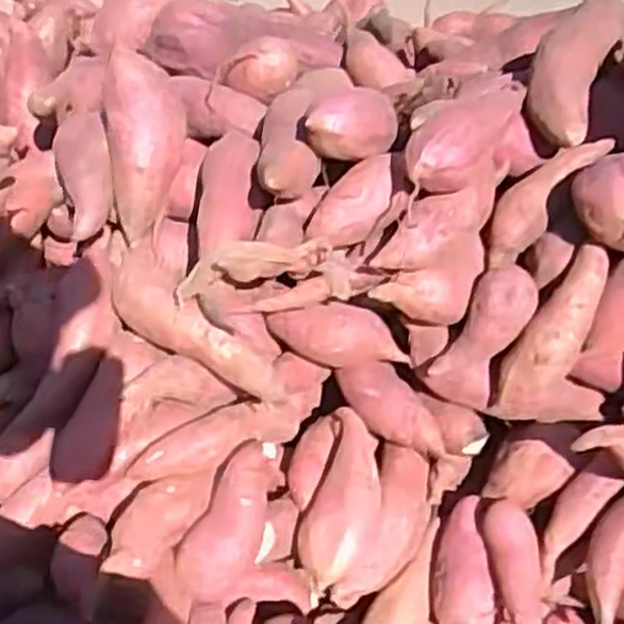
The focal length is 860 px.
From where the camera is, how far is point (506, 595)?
0.62 metres

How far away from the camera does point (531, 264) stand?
0.67 metres

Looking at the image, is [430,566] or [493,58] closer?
[430,566]

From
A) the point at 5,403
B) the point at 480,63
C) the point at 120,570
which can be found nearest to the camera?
the point at 120,570

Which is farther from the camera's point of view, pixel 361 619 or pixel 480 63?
pixel 480 63

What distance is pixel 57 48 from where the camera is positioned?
102.9cm

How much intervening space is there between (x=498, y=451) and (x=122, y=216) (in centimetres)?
36.5

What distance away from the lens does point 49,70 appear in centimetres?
86.0

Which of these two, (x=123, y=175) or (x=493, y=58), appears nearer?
(x=123, y=175)

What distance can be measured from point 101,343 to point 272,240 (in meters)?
0.17

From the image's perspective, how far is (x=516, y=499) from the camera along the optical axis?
66.1cm

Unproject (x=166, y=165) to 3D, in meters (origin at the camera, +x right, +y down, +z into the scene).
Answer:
(-0.121, -0.122, 0.710)

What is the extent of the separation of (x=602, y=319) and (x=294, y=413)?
10.57 inches

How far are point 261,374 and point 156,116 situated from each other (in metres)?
0.24

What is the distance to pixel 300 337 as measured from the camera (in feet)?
2.27

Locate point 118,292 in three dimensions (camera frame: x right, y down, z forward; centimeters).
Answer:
(-15.0, -1.5, 66.4)

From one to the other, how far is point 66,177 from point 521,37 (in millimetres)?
464

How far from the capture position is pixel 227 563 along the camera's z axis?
24.45 inches

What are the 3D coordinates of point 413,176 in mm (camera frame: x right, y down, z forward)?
(71, -95, 607)

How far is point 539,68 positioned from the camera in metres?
0.69

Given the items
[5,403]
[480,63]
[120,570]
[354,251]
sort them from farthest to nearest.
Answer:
[480,63]
[5,403]
[354,251]
[120,570]

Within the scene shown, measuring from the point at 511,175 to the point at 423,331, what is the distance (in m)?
0.14

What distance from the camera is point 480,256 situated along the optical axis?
0.67m
